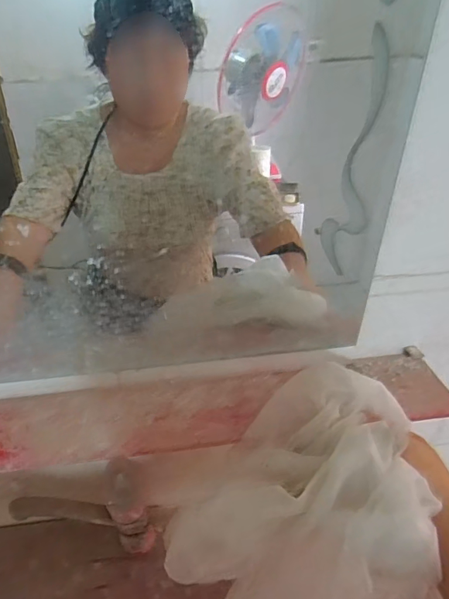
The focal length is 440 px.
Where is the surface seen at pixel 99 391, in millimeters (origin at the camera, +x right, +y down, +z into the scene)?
(-144, 106, 489)

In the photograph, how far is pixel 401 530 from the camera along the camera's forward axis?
0.35 metres

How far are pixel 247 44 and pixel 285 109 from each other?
0.32 meters

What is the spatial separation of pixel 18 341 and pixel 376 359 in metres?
0.41

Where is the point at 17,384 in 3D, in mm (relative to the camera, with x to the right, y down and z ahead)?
(-245, 101, 494)

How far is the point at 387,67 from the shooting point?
392 mm

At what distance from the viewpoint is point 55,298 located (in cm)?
42.7

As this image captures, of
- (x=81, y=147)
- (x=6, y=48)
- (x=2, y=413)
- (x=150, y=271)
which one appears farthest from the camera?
(x=6, y=48)

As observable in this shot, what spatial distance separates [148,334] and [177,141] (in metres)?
0.55

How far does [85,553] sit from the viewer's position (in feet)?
1.88

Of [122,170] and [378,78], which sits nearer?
[378,78]

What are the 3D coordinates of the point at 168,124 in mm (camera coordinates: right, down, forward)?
(-109, -324, 868)

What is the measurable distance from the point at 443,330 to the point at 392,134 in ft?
0.87

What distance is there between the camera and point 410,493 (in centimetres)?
35.6

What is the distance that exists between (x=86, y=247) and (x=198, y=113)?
34.9 centimetres

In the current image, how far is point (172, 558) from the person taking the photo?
1.203ft

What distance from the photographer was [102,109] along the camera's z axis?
899 millimetres

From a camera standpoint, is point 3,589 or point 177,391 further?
point 3,589

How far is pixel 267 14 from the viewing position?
5.439 feet

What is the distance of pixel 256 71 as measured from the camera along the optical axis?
1.75 m

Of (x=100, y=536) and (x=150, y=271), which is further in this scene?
(x=150, y=271)

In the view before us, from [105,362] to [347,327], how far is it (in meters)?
0.28

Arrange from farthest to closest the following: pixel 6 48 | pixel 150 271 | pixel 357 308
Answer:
pixel 6 48, pixel 150 271, pixel 357 308
